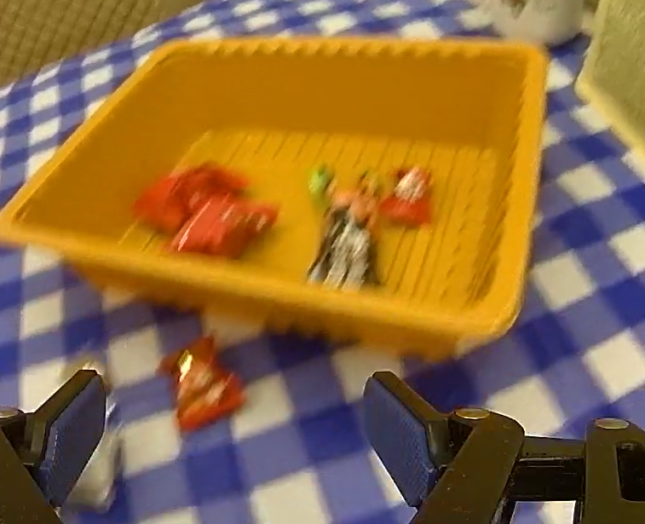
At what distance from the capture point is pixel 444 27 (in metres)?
0.512

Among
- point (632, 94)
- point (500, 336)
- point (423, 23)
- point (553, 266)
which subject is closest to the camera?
point (500, 336)

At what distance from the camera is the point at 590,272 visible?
0.316m

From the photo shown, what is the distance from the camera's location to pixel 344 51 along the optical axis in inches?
15.50

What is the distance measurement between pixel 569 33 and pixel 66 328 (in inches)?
16.77

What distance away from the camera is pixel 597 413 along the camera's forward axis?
26.3 centimetres

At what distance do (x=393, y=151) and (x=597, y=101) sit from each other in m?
0.153

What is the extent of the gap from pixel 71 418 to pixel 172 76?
38.1 centimetres

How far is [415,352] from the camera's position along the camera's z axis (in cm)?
29.8

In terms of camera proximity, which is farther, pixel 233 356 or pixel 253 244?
pixel 253 244

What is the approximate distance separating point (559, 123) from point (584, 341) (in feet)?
0.581

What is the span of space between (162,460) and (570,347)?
200mm

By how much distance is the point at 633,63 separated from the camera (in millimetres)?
363

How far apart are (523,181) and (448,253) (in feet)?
0.249

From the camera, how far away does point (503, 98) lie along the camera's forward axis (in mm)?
367

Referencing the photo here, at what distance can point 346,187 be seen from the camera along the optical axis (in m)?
0.395

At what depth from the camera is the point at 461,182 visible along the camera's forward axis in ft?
1.242

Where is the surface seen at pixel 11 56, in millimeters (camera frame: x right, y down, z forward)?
(-631, -422, 1147)

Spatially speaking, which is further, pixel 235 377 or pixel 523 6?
pixel 523 6

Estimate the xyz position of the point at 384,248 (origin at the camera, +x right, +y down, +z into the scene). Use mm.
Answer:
(35, -7, 353)

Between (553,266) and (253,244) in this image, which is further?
(253,244)

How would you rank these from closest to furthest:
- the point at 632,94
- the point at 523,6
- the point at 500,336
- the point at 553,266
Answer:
the point at 500,336
the point at 553,266
the point at 632,94
the point at 523,6

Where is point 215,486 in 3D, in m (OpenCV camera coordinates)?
(-0.045, 0.101, 0.270)
